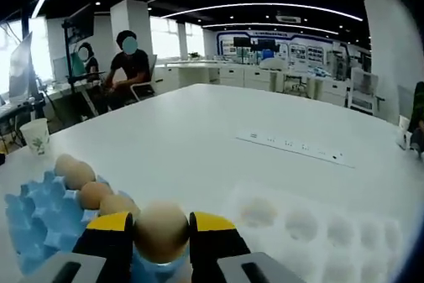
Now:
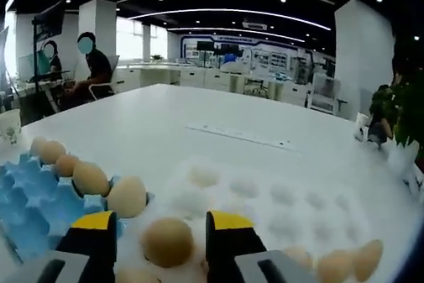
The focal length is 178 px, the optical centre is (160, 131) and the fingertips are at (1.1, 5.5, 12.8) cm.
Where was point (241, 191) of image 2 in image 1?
[296, 227]
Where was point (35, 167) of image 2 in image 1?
[59, 190]
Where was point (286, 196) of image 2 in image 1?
[344, 231]
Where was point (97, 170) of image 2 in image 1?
[127, 198]
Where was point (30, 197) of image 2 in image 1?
[50, 231]
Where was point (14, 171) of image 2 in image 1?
[37, 192]
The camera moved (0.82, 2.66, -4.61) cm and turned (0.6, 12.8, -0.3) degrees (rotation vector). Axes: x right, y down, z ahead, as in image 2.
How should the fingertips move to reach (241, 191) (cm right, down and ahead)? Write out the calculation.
In image 1: (296, 227)
Lens distortion: too large to triangulate
Estimated depth ≈ 18.2 cm
Right of the camera ≈ 9.3 cm
Down from the camera ≈ 6.9 cm
Offset = (right, down, depth) − fingertips = (9.3, 6.9, 18.2) − (1.1, 5.5, 12.8) = (8.2, 1.4, 5.4) cm
Would closing now pinch that exact spot? no
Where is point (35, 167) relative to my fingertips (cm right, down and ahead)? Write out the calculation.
In image 1: (59, 190)
Lens distortion: too large to triangulate
Estimated depth ≈ 21.4 cm
Right of the camera ≈ -18.8 cm
Down from the camera ≈ 5.5 cm
Offset = (right, down, depth) − fingertips = (-18.8, 5.5, 21.4) − (1.1, 5.5, 12.8) = (-19.9, 0.0, 8.6) cm
Would closing now pinch that exact spot? no
